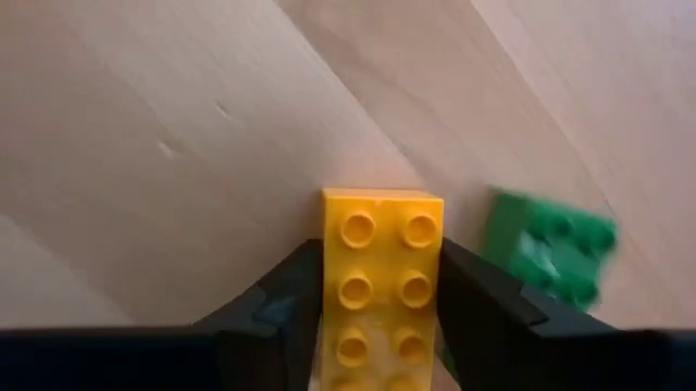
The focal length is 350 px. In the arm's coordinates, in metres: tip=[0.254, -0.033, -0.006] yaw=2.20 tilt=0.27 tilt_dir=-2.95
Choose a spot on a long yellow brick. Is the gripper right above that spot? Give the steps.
Long yellow brick: at (380, 285)
Spot straight below the gripper: (381, 256)
Gap right in the image ~ -0.004 m
Gap up in the image ~ -0.002 m
Image right, in the arm's axes = (cos(yaw), sin(yaw)) = (cos(2.20), sin(2.20)) = (-0.589, 0.808)
Image up, in the arm's axes = (-sin(yaw), cos(yaw)) = (-0.808, -0.589)
Move = gap right * image right + gap up * image up = -0.004 * (-0.589, 0.808) + (-0.002) * (-0.808, -0.589) = (0.004, -0.002) m
Target = tip + move = (0.254, -0.033) + (0.004, -0.002) = (0.258, -0.035) m
Distance to move = sqrt(0.004**2 + (-0.002)**2) = 0.004 m
Lined up (within 0.02 m)? 0.004 < 0.02, so yes
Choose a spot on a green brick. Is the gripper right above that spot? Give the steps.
Green brick: at (549, 252)
Spot straight below the gripper: (381, 256)
Gap right in the image ~ 0.046 m
Gap up in the image ~ 0.004 m
Image right, in the arm's axes = (cos(yaw), sin(yaw)) = (cos(2.20), sin(2.20)) = (-0.589, 0.808)
Image up, in the arm's axes = (-sin(yaw), cos(yaw)) = (-0.808, -0.589)
Move = gap right * image right + gap up * image up = 0.046 * (-0.589, 0.808) + 0.004 * (-0.808, -0.589) = (-0.030, 0.035) m
Target = tip + move = (0.254, -0.033) + (-0.030, 0.035) = (0.224, 0.002) m
Distance to move = sqrt((-0.030)**2 + 0.035**2) = 0.046 m
Lined up (within 0.02 m)? 0.046 >= 0.02, so no
